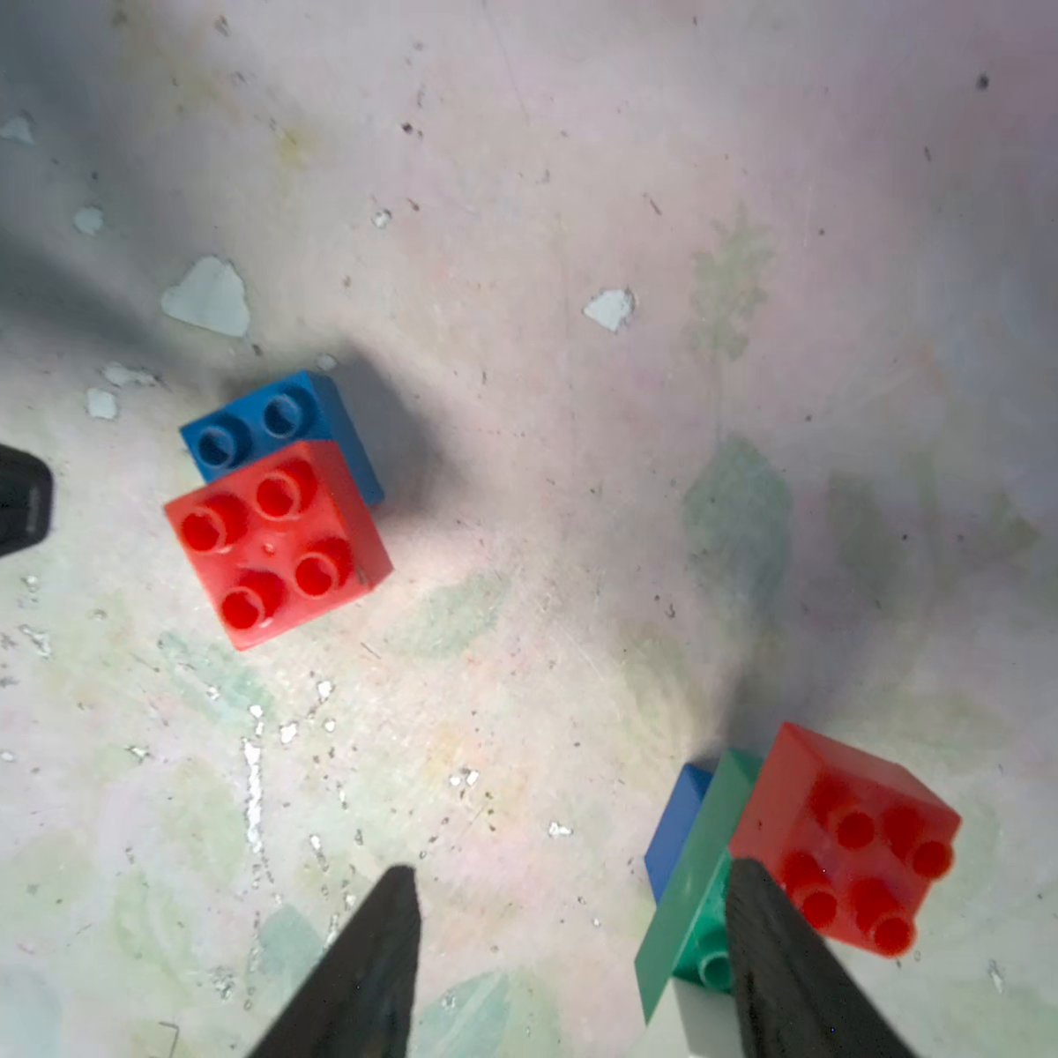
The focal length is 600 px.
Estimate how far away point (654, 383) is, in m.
0.16
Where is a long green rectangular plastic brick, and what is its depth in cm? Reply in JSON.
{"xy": [682, 949], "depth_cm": 14.1}
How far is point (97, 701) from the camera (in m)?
0.17
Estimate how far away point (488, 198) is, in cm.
15.1
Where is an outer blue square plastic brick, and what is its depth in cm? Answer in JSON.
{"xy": [665, 850], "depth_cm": 16.8}
